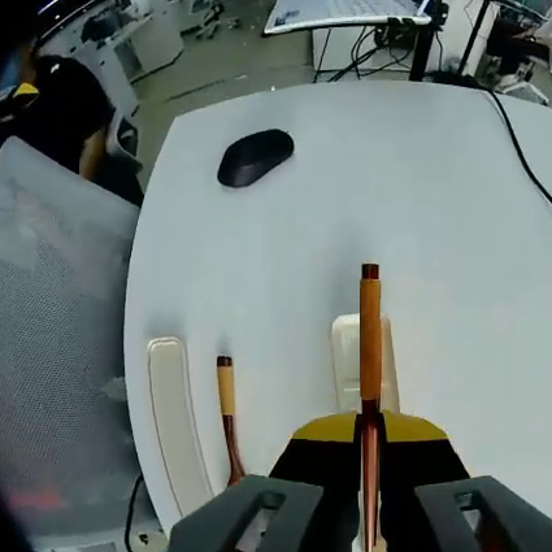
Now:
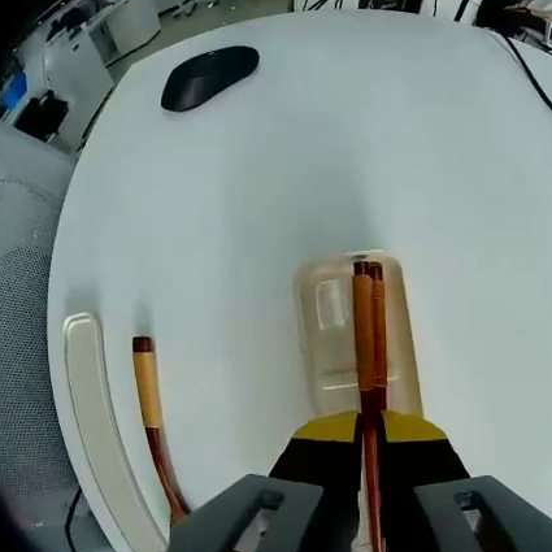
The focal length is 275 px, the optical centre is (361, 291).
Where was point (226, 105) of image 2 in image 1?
[272, 187]
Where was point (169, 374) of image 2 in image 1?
[243, 381]
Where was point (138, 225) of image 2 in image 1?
[214, 279]
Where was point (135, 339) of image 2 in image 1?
[219, 358]
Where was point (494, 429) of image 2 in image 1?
[453, 422]
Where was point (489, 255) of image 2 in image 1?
[453, 308]
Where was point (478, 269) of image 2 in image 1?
[445, 318]
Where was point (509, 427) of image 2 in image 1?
[465, 423]
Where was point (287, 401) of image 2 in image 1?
[322, 397]
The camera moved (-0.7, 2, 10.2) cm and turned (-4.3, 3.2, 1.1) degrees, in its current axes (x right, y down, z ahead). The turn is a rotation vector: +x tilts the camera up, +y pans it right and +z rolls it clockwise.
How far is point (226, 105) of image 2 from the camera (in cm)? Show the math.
Match in image 1: (272, 187)
Lens distortion: too large to triangulate
Estimated depth ~ 17.5 cm
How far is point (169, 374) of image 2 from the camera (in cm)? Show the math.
Match in image 1: (243, 381)
Lens distortion: too large to triangulate
Estimated depth ~ 13.0 cm
